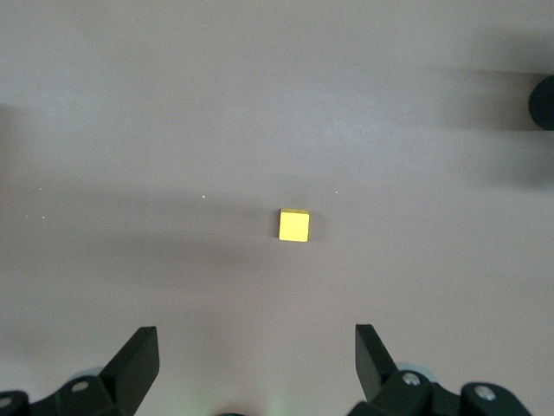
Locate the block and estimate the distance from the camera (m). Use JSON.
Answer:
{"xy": [293, 225], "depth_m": 0.585}

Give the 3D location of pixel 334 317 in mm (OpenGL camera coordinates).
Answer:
(109, -212, -656)

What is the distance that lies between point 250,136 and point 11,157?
455 mm

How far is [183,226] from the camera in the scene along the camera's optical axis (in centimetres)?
63.8

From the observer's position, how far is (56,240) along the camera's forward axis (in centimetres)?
65.0

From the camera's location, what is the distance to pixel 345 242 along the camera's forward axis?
0.632 m

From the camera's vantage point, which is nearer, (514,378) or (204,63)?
(204,63)

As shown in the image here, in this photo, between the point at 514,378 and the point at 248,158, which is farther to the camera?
the point at 514,378

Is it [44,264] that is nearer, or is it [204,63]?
[204,63]

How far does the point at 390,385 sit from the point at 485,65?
0.644 metres

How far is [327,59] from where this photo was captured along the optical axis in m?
0.581

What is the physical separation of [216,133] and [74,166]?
0.278 m

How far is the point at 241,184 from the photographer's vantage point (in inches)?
24.47

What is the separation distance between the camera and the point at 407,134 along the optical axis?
59.6 centimetres

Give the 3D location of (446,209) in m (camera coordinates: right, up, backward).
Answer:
(0.308, 0.000, -0.615)

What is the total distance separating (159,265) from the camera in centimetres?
65.2

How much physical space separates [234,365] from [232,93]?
531mm

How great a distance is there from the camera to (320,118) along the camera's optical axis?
0.597m
